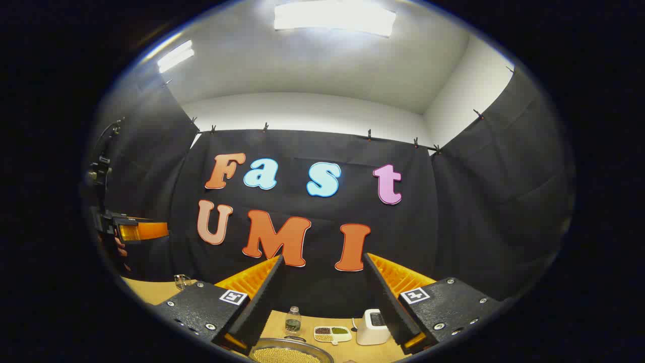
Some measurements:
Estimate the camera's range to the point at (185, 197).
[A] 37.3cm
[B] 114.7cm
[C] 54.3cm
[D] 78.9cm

D

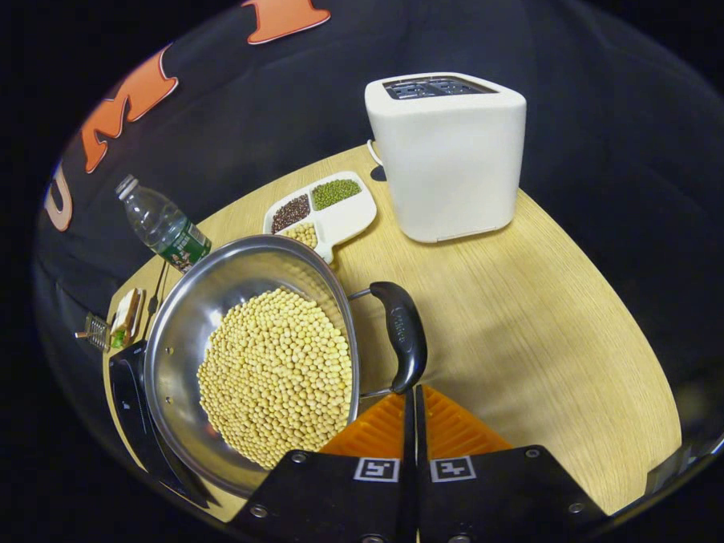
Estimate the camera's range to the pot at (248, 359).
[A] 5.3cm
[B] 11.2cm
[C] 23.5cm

C

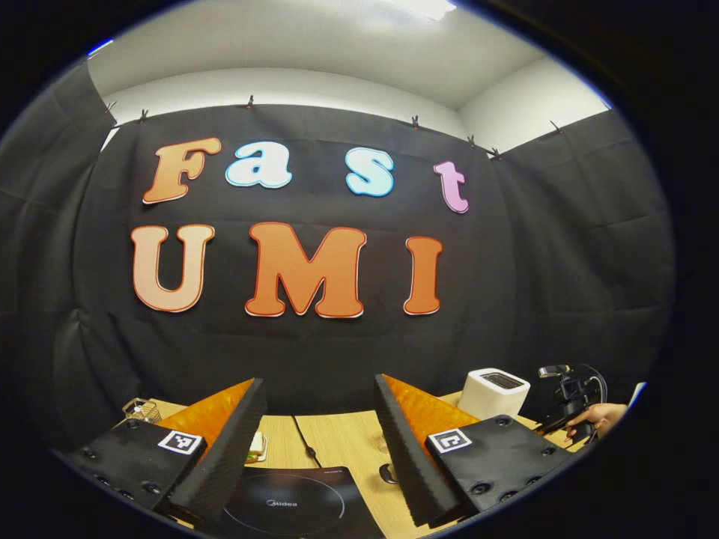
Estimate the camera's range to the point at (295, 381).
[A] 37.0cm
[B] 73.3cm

B

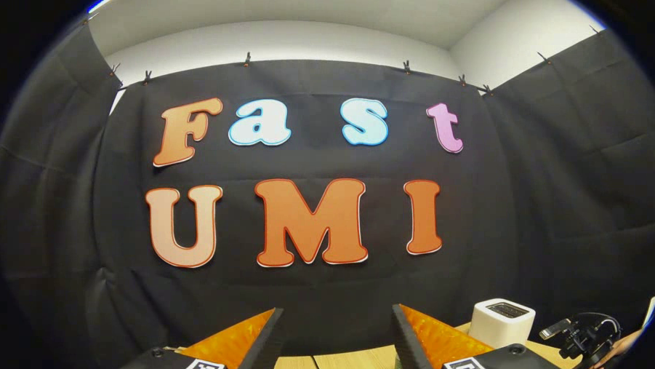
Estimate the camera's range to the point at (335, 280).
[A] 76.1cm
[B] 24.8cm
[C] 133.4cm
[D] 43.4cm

A

